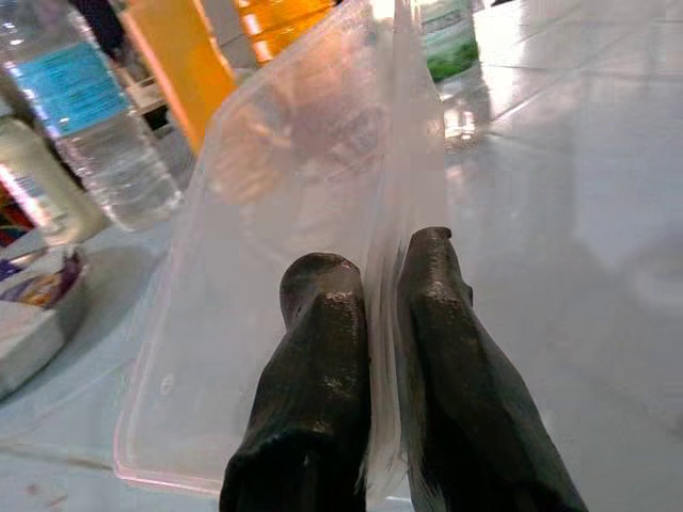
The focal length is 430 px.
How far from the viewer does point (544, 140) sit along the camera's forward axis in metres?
0.27

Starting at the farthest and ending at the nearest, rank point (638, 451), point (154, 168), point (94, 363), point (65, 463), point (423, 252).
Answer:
1. point (154, 168)
2. point (94, 363)
3. point (65, 463)
4. point (638, 451)
5. point (423, 252)

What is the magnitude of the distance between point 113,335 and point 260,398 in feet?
0.77

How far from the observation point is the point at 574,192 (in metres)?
0.22

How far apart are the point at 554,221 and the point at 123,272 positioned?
0.958 ft

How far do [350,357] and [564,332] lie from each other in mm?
121

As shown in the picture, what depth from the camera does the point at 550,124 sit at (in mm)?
284

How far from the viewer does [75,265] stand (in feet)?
0.97

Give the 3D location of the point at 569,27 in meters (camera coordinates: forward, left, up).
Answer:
(0.432, -0.229, 0.225)

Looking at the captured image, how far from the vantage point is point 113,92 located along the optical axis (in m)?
0.33

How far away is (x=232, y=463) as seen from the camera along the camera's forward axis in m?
0.06

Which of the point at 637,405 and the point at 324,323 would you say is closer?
the point at 324,323

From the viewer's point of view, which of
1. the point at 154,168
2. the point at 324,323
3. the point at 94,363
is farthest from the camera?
the point at 154,168

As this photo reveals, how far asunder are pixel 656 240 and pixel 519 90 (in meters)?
0.21

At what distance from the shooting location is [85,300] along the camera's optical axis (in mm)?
298

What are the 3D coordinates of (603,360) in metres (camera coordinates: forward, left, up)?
(0.140, -0.085, -0.035)

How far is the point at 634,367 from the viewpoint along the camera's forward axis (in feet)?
0.44

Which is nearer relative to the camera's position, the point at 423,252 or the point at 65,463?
the point at 423,252

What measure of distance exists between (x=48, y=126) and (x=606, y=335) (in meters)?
0.38

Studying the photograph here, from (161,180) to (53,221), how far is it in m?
0.12

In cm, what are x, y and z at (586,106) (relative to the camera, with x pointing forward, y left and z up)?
(28.8, -16.4, 9.7)

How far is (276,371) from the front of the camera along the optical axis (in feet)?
0.21

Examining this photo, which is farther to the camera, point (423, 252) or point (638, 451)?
point (638, 451)
